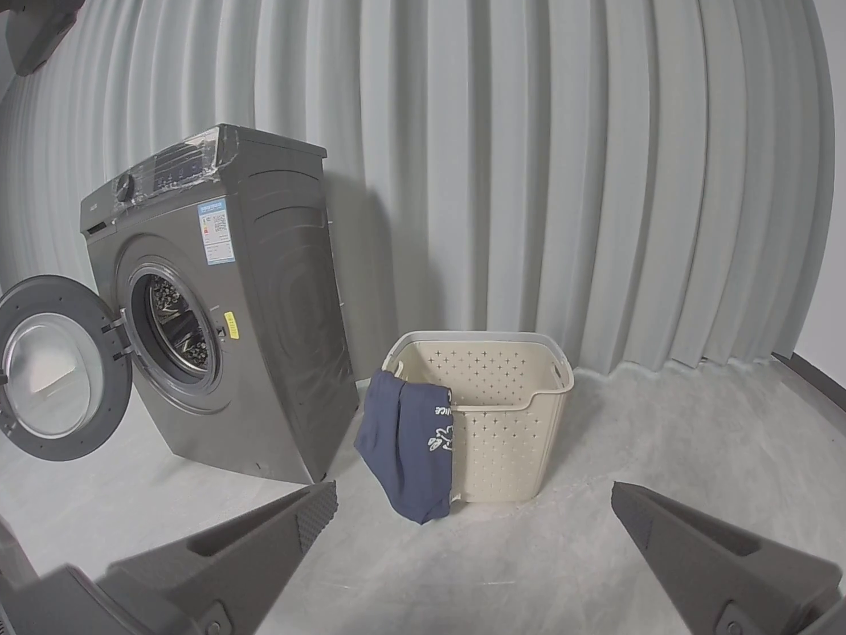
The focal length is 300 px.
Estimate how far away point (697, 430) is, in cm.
86.1
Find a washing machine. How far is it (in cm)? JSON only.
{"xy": [213, 308], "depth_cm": 47.1}
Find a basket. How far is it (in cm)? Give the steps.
Position in the image: (509, 381)
Edges: (476, 501), (478, 332)
Size in the image = √((478 - 476)² + (501 - 332)²) = 169 px
Physical size ≈ 42.3 cm
Depth = focal length · physical size / size in the image = 300 · 42.3 / 169 = 75.1 cm
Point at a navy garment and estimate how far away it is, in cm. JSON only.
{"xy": [403, 439], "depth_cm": 52.2}
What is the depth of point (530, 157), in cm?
81.2
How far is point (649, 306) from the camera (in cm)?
109.2
